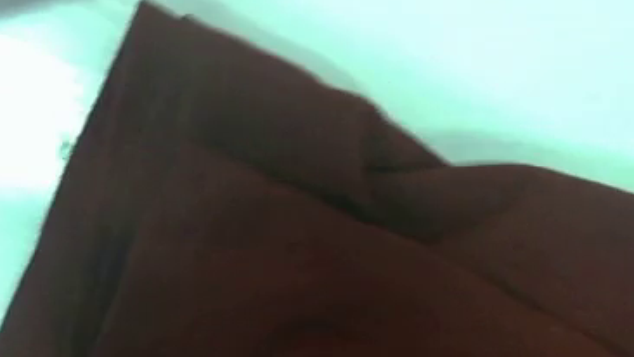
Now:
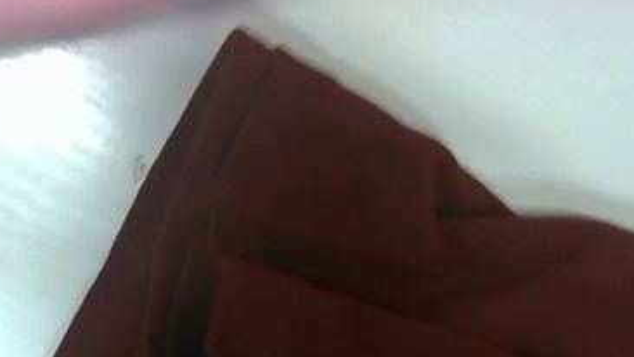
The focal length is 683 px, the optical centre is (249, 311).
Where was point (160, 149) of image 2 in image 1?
[83, 125]
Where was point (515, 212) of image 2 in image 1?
[448, 162]
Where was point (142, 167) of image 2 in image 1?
[66, 144]
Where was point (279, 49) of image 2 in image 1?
[188, 18]
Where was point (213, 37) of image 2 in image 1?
[126, 7]
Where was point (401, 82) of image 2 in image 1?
[321, 40]
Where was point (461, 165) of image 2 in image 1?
[389, 120]
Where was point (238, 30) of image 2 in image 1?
[144, 2]
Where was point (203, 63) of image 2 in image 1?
[118, 34]
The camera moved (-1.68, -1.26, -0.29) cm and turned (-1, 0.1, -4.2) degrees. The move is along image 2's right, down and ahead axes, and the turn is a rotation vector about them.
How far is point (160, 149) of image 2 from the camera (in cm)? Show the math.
Same point in image 1: (83, 125)
Lens distortion: small
Without the rotation = (83, 125) rotated by (1, -0.1, 4.2) degrees = (95, 100)
Shift in x = 95 − 160 = -65 px
Pixels from centre = 95 − 249 = -154 px
Depth = (focal length × move right − pixels from centre × move ahead) ÷ shift = (683 × (-1.68) − (-154) × (-0.29)) ÷ (-65) = (-1147.44 − 44.66) ÷ (-65) = -1192.1 ÷ (-65) = 18.3 cm
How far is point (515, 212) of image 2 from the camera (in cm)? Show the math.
Same point in image 1: (448, 162)
Lens distortion: small
Without the rotation = (448, 162) rotated by (1, -0.1, 4.2) degrees = (458, 165)
Shift in x = 458 − 515 = -57 px
Pixels from centre = 458 − 249 = 209 px
Depth = (focal length × move right − pixels from centre × move ahead) ÷ shift = (683 × (-1.68) − 209 × (-0.29)) ÷ (-57) = (-1147.44 − (-60.61)) ÷ (-57) = -1086.83 ÷ (-57) = 19.1 cm
